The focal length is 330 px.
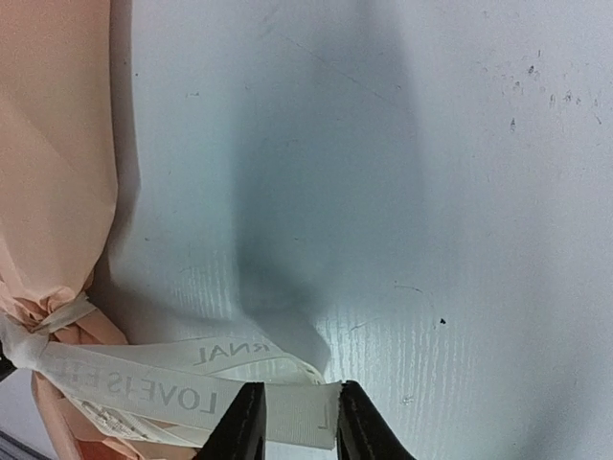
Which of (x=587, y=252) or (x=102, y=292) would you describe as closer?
(x=587, y=252)

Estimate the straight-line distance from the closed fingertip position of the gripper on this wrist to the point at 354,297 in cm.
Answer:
6.4

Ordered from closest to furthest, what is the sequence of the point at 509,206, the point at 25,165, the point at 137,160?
1. the point at 25,165
2. the point at 509,206
3. the point at 137,160

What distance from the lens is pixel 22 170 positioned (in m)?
0.11

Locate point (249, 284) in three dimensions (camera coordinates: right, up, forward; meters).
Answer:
(-0.024, -0.026, 0.156)

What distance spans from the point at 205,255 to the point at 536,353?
18.4 cm

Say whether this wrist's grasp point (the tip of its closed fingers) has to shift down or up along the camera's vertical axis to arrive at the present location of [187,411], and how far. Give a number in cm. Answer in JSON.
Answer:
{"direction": "down", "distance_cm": 2.3}

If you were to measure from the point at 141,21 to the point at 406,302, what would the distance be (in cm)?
20.8

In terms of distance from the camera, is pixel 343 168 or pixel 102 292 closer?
pixel 343 168

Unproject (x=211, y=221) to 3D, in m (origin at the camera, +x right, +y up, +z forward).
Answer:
(-0.042, 0.004, 0.155)

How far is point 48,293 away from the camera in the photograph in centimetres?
12.0

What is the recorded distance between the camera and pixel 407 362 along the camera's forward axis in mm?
150

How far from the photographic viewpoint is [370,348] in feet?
0.50

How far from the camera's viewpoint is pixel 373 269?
0.482 feet

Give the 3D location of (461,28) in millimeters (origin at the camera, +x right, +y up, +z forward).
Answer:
(79, 99, 127)

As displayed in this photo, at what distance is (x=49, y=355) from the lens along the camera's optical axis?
0.12 meters

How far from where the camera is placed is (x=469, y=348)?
0.14m

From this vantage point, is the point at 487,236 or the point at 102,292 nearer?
the point at 487,236

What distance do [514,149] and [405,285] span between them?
0.277ft

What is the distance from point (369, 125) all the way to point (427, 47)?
0.163 ft

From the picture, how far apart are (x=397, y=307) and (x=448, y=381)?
0.05 metres

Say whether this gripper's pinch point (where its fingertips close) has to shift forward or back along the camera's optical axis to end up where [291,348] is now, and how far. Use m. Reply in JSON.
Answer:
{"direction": "forward", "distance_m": 0.063}

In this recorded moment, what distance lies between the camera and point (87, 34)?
126 millimetres

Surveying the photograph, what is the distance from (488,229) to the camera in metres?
0.14

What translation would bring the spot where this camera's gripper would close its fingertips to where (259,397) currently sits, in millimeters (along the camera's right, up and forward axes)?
(-13, 6, -11)

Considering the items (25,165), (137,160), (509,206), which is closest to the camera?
(25,165)

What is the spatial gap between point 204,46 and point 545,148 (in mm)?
178
